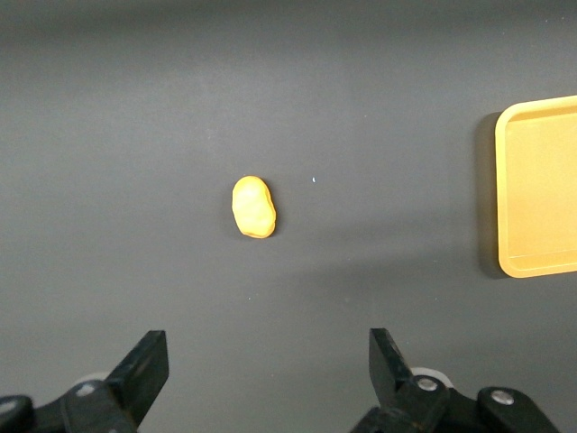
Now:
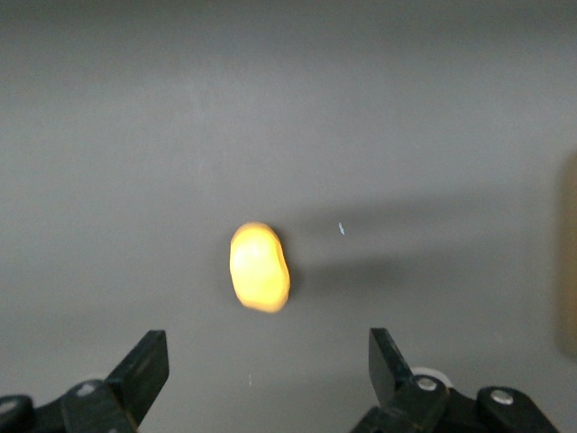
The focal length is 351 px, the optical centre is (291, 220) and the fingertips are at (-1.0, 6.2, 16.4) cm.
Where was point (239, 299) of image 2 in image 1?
[239, 231]
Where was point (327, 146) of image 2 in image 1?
[301, 118]
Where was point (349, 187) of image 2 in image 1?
[318, 148]
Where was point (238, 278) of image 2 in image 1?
[239, 214]
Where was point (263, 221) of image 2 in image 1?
[257, 175]
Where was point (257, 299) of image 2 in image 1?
[253, 231]
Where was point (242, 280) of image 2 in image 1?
[242, 215]
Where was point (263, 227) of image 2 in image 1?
[257, 179]
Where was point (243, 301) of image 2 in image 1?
[243, 232]
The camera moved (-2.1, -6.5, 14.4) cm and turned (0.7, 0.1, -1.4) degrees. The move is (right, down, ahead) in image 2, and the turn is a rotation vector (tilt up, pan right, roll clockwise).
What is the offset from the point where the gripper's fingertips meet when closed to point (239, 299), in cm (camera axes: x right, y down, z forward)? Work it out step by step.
Match in image 1: (239, 231)
Lens distortion: small
With the camera's turn undone = (239, 231) rotated by (-0.7, -0.1, 1.4) degrees = (238, 234)
Shift in y = 234 − 299 = -65 px
Pixels from centre = 234 − 220 = 14 px
Depth = (focal length × move down − pixels from centre × move ahead) / shift = (351 × (-6.5) − 14 × 14.4) / (-65) = (-2281.5 − 201.6) / (-65) = -2483.1 / (-65) = 38.2 cm
Right of the camera = (x − centre x) × depth / focal length = (239 − 291) × 38.2 / 351 = -5.7 cm
Down from the camera = (y − centre y) × depth / focal length = (299 − 220) × 38.2 / 351 = 8.6 cm
Offset = (right, down, depth) − fingertips = (-5.7, 8.6, 38.2) − (-1.0, 6.2, 16.4) = (-4.7, 2.4, 21.8) cm
Would closing now pinch that exact spot? no
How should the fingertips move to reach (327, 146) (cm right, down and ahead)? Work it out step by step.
Match in image 1: (301, 118)
Lens distortion: small
With the camera's turn undone = (301, 118) rotated by (-0.7, -0.1, 1.4) degrees = (303, 123)
Shift in x = 303 − 327 = -24 px
Pixels from centre = 303 − 291 = 12 px
Depth = (focal length × move right − pixels from centre × move ahead) / shift = (351 × (-2.1) − 12 × 14.4) / (-24) = (-737.1 − 172.8) / (-24) = -909.9 / (-24) = 37.9 cm
Right of the camera = (x − centre x) × depth / focal length = (327 − 291) × 37.9 / 351 = 3.9 cm
Down from the camera = (y − centre y) × depth / focal length = (146 − 220) × 37.9 / 351 = -8.0 cm
Offset = (right, down, depth) − fingertips = (3.9, -8.0, 37.9) − (-1.0, 6.2, 16.4) = (4.9, -14.2, 21.5) cm
Would closing now pinch that exact spot? no
